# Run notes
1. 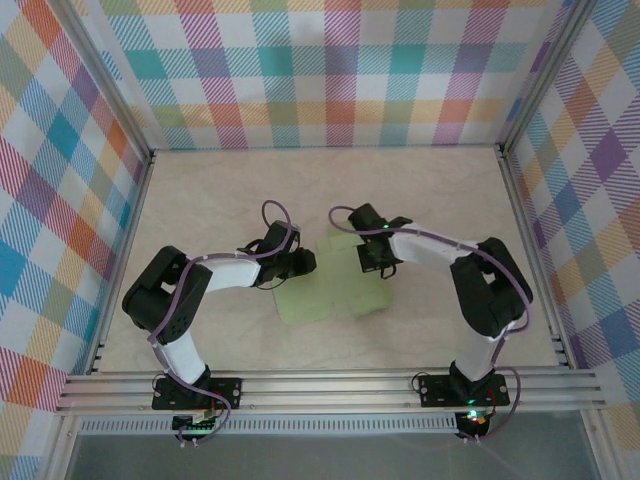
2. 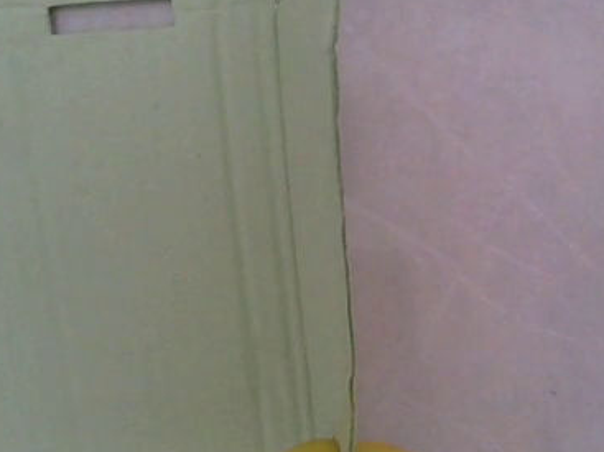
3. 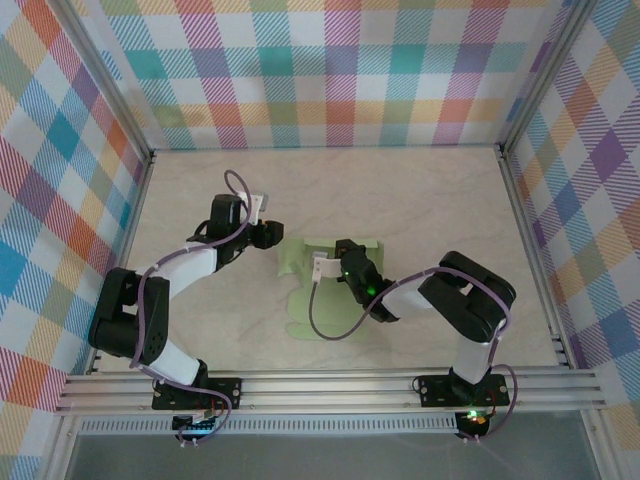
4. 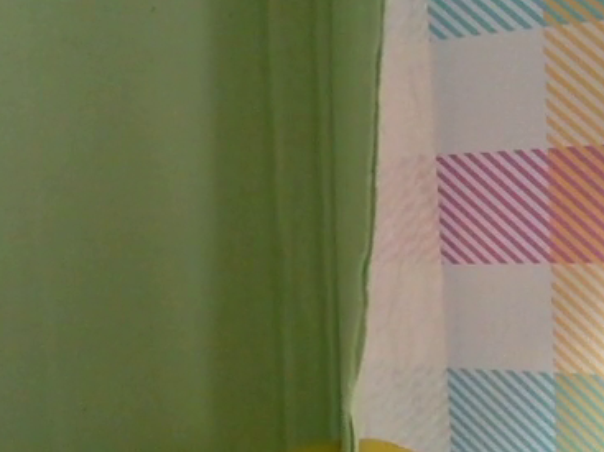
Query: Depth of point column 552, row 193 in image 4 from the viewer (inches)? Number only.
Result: 18.6
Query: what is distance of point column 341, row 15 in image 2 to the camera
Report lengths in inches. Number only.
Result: 4.4
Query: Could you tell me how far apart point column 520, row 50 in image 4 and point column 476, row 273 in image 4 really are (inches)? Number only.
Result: 6.8
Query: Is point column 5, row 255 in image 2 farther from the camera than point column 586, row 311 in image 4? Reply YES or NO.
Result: NO
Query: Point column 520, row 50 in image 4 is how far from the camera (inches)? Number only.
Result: 18.4
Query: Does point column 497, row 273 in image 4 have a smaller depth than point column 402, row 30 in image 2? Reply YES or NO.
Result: NO
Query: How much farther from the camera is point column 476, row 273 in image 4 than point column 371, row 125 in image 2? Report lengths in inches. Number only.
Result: 15.4
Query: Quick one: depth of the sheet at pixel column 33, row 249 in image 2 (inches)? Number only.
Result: 4.5
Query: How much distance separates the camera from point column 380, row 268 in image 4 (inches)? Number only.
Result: 13.9
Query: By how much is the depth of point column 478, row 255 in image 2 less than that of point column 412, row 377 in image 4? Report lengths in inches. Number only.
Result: 11.3
